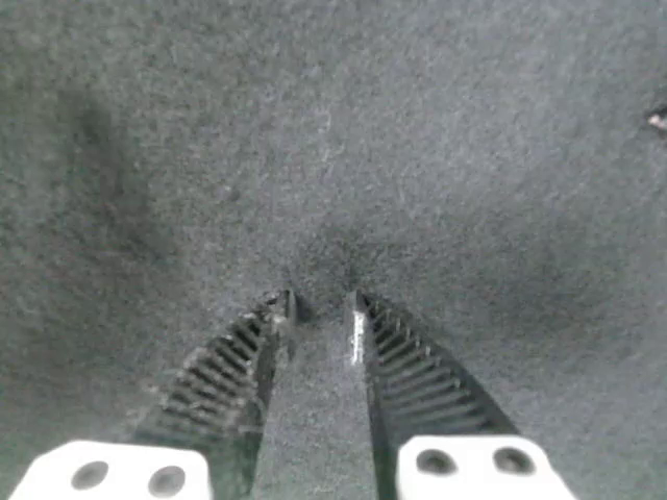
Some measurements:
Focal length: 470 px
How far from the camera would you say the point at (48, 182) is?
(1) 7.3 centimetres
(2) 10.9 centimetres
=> 2
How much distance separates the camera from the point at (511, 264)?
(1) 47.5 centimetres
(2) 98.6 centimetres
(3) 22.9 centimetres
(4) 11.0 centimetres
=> 4
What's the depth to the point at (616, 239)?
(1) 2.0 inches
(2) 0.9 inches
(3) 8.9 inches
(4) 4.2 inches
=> 4
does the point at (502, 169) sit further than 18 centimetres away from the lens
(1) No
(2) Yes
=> 1
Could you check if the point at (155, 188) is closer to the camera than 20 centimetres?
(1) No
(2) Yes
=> 2
